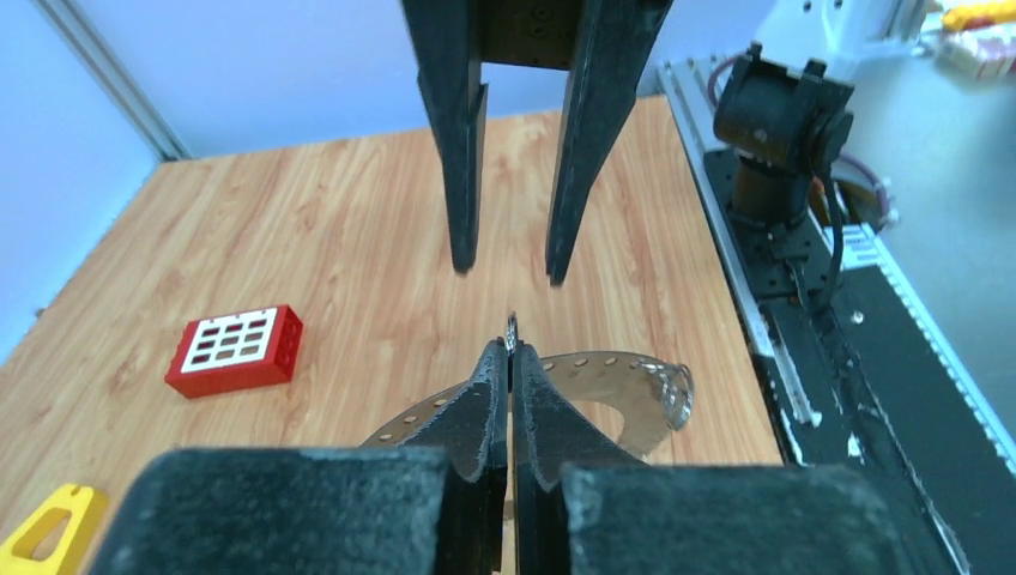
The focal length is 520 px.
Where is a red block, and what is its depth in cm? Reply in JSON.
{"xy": [237, 347], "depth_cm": 43.5}
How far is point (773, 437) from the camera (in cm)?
34.9
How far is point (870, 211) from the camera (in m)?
0.46
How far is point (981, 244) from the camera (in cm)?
42.3
